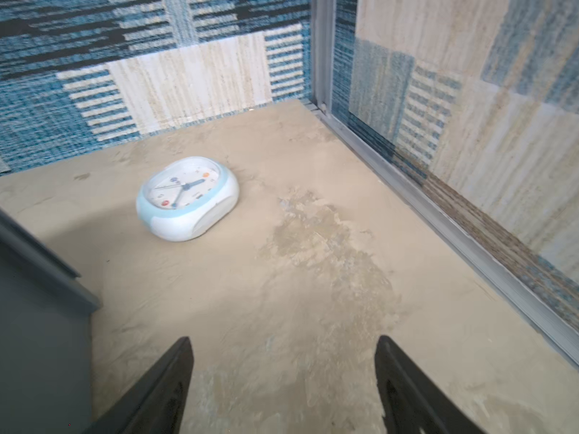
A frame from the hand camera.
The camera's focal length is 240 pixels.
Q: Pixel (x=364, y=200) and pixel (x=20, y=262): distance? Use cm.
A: Around 30.0 cm.
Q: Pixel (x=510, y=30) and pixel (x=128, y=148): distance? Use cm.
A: Around 49.2 cm.
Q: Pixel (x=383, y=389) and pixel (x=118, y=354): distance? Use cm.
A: Around 19.6 cm.
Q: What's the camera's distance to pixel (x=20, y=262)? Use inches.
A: Around 5.9 in.
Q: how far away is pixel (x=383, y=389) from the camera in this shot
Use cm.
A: Around 9.5 cm.
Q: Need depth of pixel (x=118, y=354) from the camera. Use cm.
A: Around 18.7 cm.
